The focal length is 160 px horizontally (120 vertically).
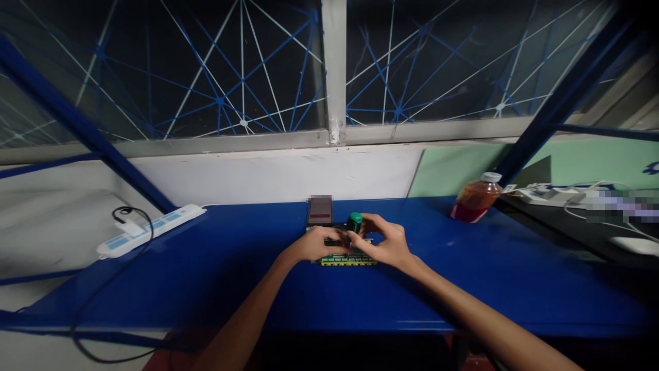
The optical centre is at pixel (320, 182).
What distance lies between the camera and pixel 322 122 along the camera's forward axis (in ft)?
1.59

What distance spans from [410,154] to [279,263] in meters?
0.48

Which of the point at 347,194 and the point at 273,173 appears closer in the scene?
the point at 273,173

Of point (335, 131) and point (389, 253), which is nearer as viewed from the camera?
point (389, 253)

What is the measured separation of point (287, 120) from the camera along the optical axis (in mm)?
475

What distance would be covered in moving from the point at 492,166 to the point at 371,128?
0.40 m

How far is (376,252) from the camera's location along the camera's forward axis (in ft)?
0.79

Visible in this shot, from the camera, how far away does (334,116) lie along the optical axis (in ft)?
1.49

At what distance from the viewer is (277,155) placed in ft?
1.57

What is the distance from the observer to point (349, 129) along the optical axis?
53.2cm

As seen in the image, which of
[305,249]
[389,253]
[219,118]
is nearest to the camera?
[389,253]

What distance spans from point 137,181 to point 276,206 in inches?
19.81

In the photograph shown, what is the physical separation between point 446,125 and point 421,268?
558mm

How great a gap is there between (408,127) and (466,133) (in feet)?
0.66

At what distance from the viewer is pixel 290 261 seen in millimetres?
272

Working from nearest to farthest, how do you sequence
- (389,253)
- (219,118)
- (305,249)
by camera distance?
1. (389,253)
2. (305,249)
3. (219,118)

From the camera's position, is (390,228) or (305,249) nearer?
(390,228)

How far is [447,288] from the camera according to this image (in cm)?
23.1

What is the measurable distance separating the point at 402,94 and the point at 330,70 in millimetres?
228

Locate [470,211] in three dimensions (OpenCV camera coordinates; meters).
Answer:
(0.387, 0.101, 0.409)

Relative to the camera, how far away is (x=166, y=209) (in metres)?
0.61

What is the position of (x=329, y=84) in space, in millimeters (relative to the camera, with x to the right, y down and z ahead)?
(22, -326, 403)

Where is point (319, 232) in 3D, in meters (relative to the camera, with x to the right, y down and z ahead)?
(-0.002, 0.126, 0.299)
